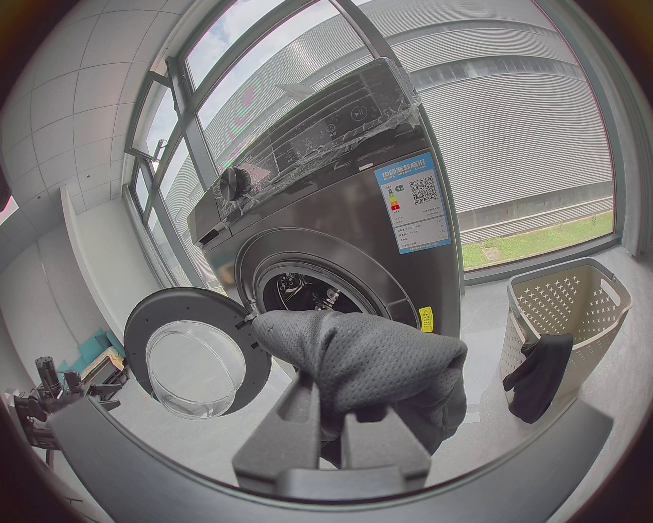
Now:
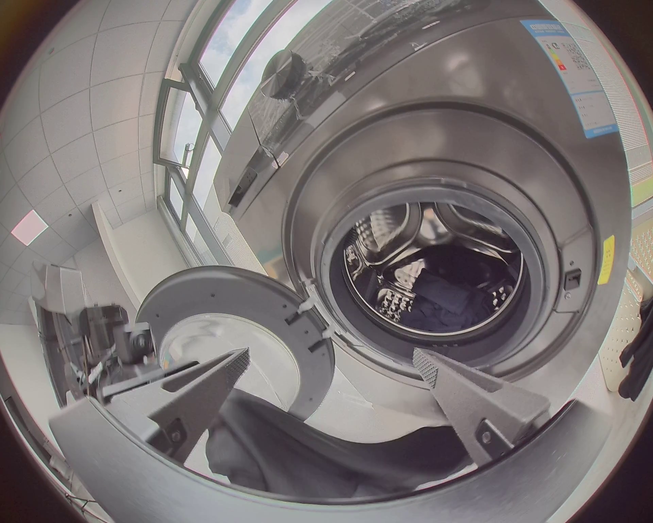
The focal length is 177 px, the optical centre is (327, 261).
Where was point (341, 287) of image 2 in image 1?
[275, 305]
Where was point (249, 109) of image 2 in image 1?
[214, 189]
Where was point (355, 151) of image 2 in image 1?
[272, 241]
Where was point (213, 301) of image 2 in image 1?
[188, 312]
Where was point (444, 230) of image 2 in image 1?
hidden
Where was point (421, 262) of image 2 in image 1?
hidden
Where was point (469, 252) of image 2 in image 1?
hidden
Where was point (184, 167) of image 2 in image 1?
[154, 160]
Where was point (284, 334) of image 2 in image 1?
[235, 335]
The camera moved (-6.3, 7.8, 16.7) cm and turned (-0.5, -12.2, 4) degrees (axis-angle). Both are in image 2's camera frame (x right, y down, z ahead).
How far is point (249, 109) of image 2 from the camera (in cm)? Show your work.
Same point in image 1: (214, 189)
Lens distortion: too large to triangulate
Estimated depth ≈ 19.0 cm
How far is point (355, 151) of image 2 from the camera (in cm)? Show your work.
Same point in image 1: (272, 241)
Lens distortion: too large to triangulate
Estimated depth ≈ 16.5 cm
